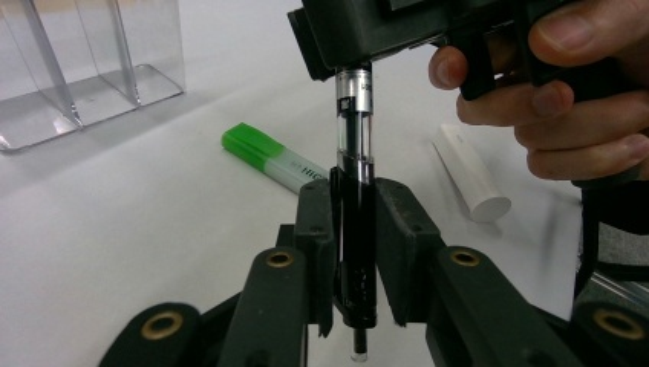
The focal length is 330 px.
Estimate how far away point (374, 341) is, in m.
0.163
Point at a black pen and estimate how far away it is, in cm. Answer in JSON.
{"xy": [354, 230], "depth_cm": 9.2}
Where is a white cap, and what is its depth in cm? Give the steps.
Location: (470, 173)
Edges: (453, 183), (482, 163)
Size in pixels = √((482 − 453)² + (183 − 163)²) = 35 px
Physical size ≈ 2.5 cm
Distance from the camera = focal length × physical size / size in pixels = 330 × 2.5 / 35 = 23.6 cm
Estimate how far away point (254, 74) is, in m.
0.321
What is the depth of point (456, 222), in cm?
23.2
